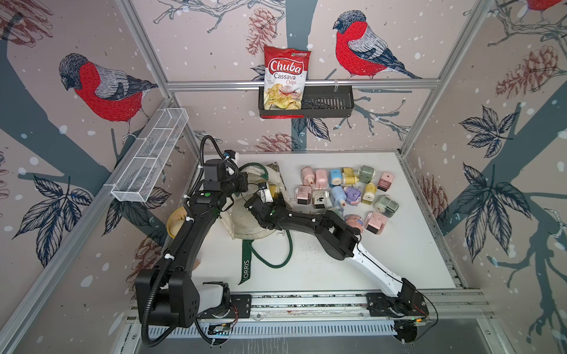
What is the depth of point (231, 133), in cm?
117.0
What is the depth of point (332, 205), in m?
1.00
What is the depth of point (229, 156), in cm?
71.5
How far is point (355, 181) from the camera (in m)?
1.06
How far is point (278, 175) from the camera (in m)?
0.92
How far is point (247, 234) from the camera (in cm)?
89.5
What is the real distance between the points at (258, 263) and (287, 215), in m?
0.26
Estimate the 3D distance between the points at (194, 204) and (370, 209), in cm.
76.8
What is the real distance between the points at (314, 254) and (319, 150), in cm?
61.9
